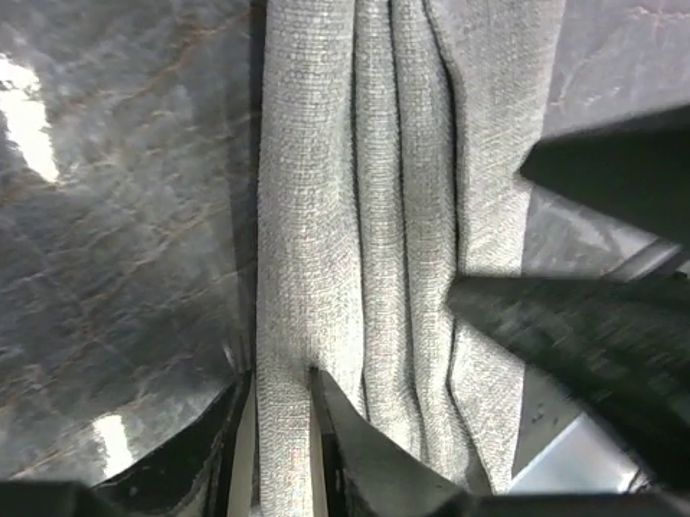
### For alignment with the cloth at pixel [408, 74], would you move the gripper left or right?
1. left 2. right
2. right

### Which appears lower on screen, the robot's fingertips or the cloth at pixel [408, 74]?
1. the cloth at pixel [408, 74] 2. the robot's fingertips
2. the robot's fingertips

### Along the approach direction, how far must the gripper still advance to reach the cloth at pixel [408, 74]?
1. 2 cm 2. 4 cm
2. 4 cm

